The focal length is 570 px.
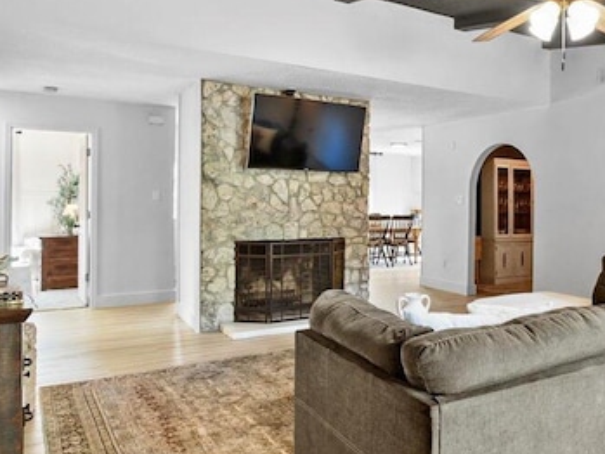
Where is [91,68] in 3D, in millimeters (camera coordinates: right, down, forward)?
(-1749, -1354, 5150)

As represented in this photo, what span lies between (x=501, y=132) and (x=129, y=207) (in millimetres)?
4598

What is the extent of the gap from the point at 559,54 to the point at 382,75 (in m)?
2.43

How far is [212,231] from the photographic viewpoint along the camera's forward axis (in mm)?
5606

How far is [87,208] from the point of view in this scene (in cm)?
691

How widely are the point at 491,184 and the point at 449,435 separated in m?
6.78

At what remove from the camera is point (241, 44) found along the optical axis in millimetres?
4488

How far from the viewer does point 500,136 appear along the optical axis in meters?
6.93

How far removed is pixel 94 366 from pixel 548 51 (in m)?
5.52

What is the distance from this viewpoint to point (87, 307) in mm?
6891

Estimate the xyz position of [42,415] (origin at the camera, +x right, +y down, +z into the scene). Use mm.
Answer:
(-1487, 1098, 3705)

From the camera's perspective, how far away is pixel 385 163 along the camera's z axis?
13.8m

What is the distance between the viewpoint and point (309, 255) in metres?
6.11

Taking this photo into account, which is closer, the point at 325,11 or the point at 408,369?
the point at 408,369

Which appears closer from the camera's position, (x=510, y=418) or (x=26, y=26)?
(x=510, y=418)

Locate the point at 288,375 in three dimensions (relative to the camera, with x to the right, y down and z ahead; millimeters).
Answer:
(-77, 1074, 4252)

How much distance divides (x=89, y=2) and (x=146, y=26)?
368mm

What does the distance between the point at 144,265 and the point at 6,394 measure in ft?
16.2

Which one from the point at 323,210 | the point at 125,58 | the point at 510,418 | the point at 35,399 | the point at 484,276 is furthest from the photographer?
the point at 484,276

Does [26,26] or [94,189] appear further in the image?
[94,189]

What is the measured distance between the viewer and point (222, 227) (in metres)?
5.66

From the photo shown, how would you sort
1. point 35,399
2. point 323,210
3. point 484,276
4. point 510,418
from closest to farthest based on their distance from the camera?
point 510,418 < point 35,399 < point 323,210 < point 484,276

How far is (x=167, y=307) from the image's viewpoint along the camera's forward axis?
6850 millimetres
